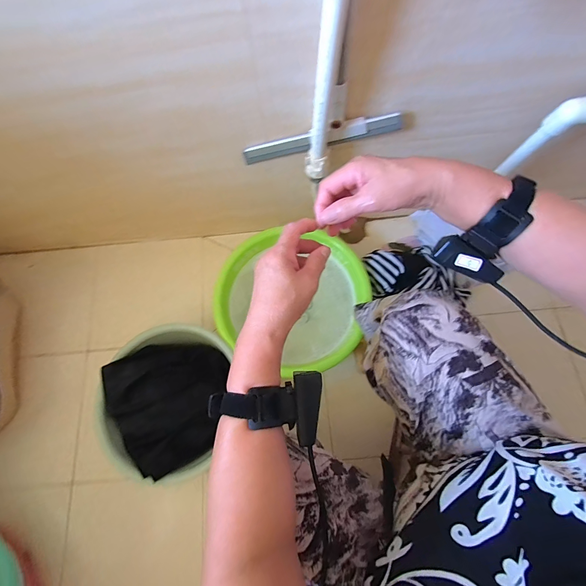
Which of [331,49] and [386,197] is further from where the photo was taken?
[331,49]

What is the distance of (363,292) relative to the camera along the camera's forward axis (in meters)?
0.673

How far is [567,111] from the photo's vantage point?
17.39 inches

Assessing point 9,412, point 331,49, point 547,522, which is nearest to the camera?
point 547,522

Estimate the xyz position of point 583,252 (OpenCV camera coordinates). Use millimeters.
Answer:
(254, -36, 262)

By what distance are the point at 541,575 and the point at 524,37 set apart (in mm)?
599

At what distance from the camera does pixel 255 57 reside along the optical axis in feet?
1.321

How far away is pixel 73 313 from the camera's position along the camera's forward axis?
0.776 meters

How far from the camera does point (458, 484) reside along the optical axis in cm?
29.9

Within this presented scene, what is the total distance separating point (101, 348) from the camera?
2.489 ft

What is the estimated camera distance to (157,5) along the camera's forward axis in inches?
14.00

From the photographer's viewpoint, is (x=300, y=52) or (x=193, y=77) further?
(x=193, y=77)

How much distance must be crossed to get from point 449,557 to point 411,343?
189 mm

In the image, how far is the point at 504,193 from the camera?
283 millimetres

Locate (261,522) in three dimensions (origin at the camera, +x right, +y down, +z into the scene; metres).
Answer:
(-0.024, 0.181, 0.235)

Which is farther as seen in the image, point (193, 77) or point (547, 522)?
point (193, 77)

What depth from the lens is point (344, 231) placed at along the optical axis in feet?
2.647

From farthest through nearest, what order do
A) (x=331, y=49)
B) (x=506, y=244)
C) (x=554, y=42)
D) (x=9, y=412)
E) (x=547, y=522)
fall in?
1. (x=9, y=412)
2. (x=554, y=42)
3. (x=331, y=49)
4. (x=506, y=244)
5. (x=547, y=522)

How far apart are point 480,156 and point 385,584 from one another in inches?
26.41

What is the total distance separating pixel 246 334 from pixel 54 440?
0.725 metres

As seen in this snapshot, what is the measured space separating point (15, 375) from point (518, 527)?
971 mm

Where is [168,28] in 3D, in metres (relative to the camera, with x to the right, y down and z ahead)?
(-0.156, -0.333, 0.376)

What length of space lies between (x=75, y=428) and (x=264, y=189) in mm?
716
